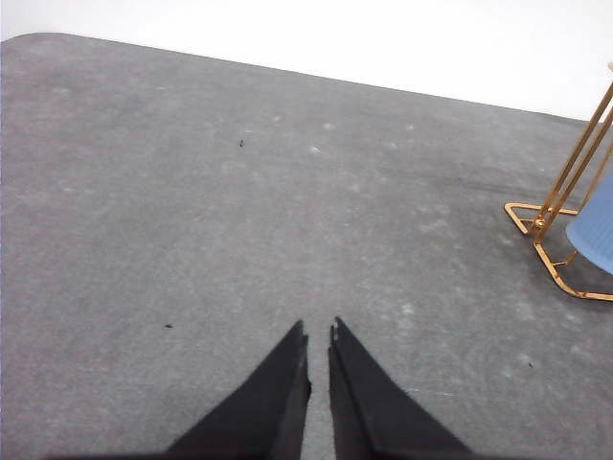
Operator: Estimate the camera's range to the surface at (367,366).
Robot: 0.098 m or so.
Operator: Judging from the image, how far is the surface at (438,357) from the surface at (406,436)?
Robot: 0.207 m or so.
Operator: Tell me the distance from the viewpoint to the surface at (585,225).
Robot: Roughly 0.317 m.
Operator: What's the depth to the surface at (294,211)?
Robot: Close to 0.374 m.
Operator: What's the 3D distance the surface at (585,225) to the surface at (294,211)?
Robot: About 0.222 m.
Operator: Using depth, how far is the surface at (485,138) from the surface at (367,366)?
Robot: Somewhere around 0.562 m.
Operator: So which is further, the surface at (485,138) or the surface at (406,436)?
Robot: That's the surface at (485,138).
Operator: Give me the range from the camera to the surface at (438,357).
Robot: Estimated at 0.267 m.
